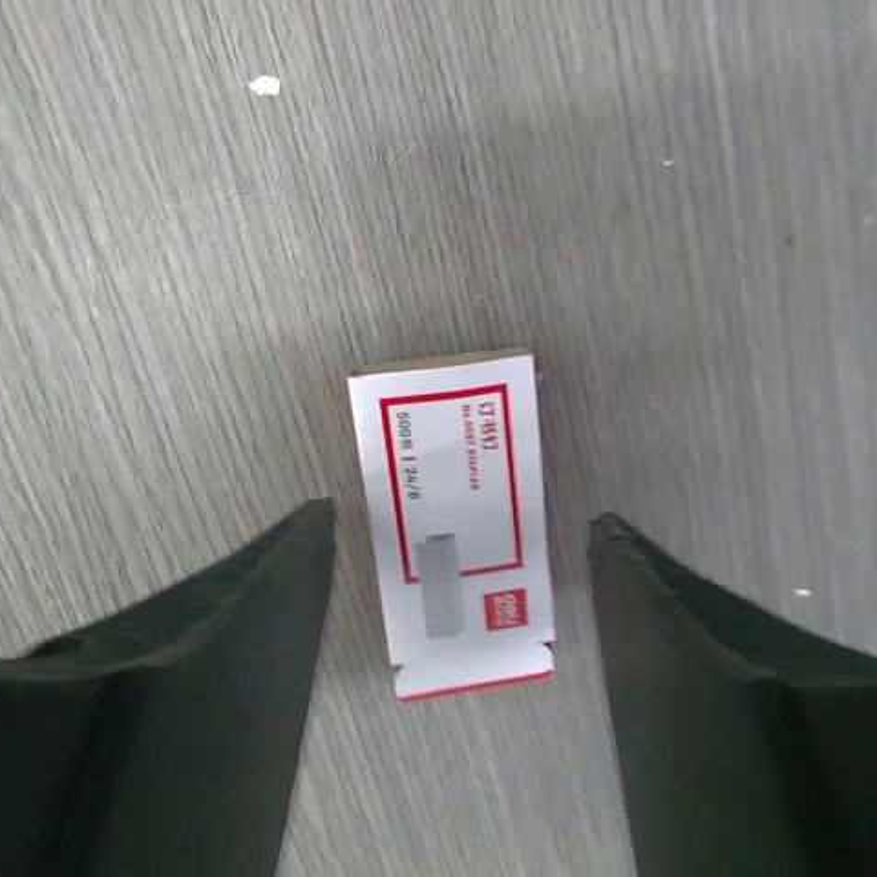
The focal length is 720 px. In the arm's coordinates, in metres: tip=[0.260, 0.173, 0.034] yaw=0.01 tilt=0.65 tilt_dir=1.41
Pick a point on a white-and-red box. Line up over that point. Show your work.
White-and-red box: at (446, 424)
Where the gripper would land: (456, 515)
Gap right in the image ≈ -0.003 m
Gap up in the image ≈ 0.021 m
Image right, in the arm's axes = (cos(yaw), sin(yaw)) = (cos(0.01), sin(0.01)) = (1.000, 0.010)
Image up, in the arm's axes = (-sin(yaw), cos(yaw)) = (-0.010, 1.000)
Move = gap right × image right + gap up × image up = -0.003 × (1.000, 0.010) + 0.021 × (-0.010, 1.000) = (-0.003, 0.021) m
New position = tip + move = (0.260, 0.173) + (-0.003, 0.021) = (0.257, 0.194) m
Distance to move = √((-0.003)² + 0.021²) = 0.021 m
Lined up to begin with (within 0.02 m)? 0.021 ≥ 0.02, so no
